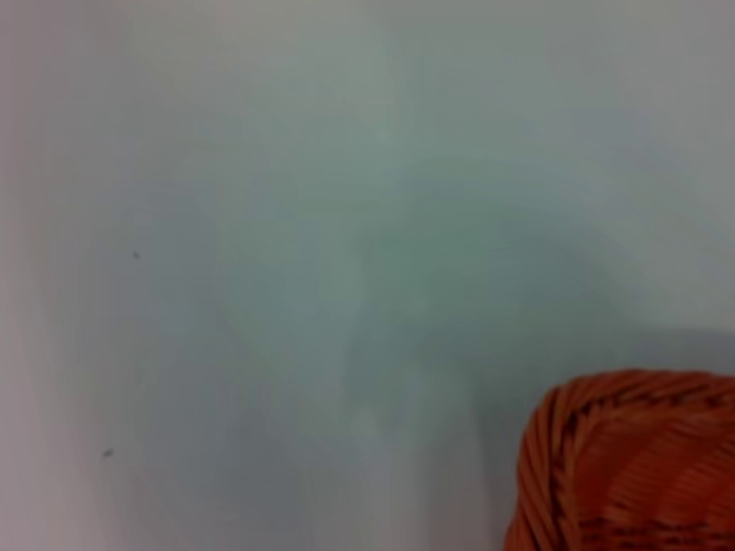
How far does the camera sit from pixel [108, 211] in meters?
0.302 m.
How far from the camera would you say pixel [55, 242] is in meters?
0.290 m.
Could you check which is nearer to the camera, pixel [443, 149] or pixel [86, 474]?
Pixel [86, 474].
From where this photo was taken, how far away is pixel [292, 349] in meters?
0.300 m.
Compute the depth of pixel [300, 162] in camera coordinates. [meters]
0.340 m.
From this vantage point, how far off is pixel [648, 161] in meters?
0.407 m.
